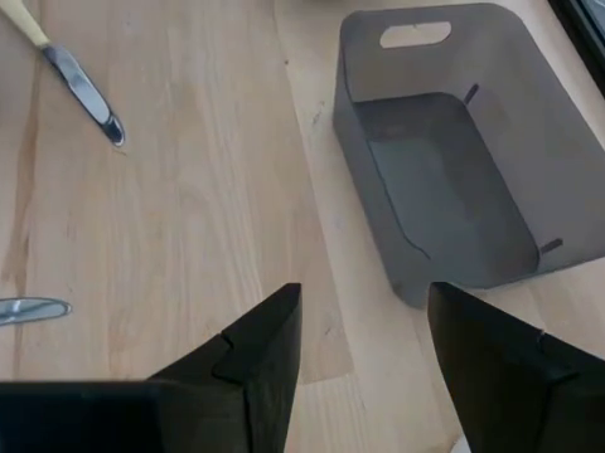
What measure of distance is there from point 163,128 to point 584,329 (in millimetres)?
337

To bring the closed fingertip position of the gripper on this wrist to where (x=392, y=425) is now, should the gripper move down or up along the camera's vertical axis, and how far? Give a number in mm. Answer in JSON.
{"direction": "down", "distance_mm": 100}

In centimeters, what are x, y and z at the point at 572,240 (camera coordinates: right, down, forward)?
(17.7, 0.9, 25.7)

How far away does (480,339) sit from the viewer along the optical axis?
0.075 m

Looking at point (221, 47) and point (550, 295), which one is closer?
point (550, 295)

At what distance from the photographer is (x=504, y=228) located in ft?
0.988

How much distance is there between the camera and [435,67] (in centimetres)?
32.1

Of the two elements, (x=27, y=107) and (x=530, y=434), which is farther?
(x=27, y=107)

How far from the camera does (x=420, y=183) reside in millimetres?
312

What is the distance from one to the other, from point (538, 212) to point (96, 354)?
303 mm

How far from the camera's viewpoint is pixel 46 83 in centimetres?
31.5

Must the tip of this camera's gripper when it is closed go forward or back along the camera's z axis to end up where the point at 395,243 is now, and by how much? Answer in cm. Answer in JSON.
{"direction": "forward", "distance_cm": 14.0}

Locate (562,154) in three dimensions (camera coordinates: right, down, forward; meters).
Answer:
(0.171, -0.048, 0.259)

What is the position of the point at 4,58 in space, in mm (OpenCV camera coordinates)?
(-224, -127, 321)

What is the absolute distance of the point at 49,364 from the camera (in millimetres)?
237

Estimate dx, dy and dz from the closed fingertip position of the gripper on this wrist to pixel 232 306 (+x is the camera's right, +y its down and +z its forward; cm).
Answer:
(-6.0, 3.1, 15.2)

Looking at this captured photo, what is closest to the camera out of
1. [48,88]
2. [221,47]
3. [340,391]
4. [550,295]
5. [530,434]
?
[530,434]

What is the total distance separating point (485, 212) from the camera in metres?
0.306

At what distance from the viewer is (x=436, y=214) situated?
302mm

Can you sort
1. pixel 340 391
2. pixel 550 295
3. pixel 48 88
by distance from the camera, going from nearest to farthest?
1. pixel 340 391
2. pixel 550 295
3. pixel 48 88

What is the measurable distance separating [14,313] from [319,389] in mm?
183

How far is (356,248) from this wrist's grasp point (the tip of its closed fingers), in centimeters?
17.8

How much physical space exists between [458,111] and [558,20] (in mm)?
193

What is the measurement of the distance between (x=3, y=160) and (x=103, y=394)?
0.316m

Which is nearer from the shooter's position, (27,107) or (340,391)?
(340,391)

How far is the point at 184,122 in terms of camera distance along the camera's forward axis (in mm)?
314

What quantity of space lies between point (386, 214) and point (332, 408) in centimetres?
12.1
